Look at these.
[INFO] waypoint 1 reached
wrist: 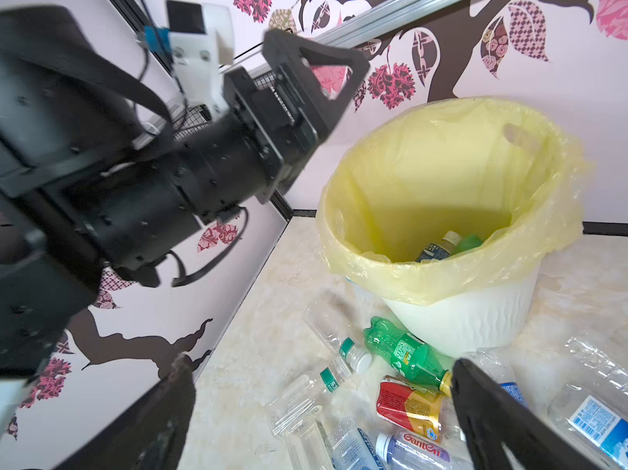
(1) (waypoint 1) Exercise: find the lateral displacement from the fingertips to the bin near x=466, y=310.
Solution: Right 0.166 m.
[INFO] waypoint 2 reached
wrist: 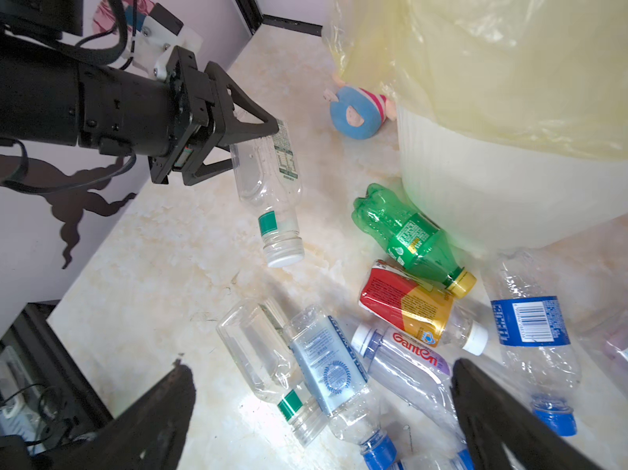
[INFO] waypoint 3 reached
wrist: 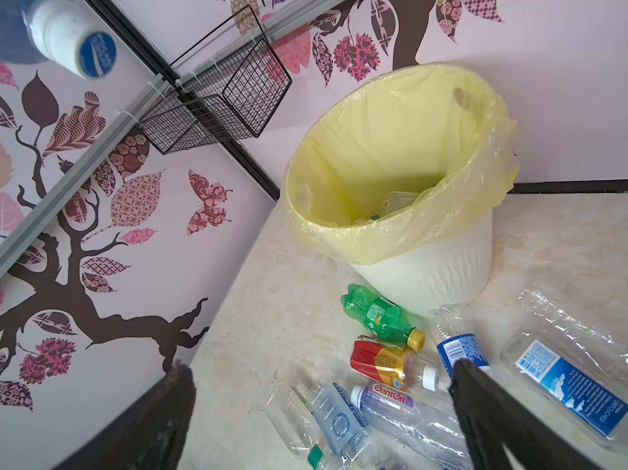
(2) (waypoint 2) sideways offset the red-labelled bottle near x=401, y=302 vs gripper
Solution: Right 0.087 m.
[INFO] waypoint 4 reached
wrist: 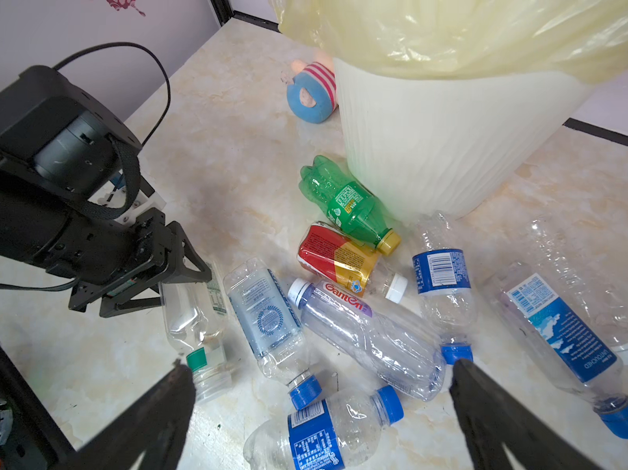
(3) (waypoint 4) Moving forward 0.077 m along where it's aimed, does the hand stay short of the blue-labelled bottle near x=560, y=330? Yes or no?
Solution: Yes.
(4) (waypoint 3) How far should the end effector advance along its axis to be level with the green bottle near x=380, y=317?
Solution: About 0.274 m.
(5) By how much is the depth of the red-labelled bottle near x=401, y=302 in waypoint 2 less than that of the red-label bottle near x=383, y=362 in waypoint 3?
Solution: 0.130 m.
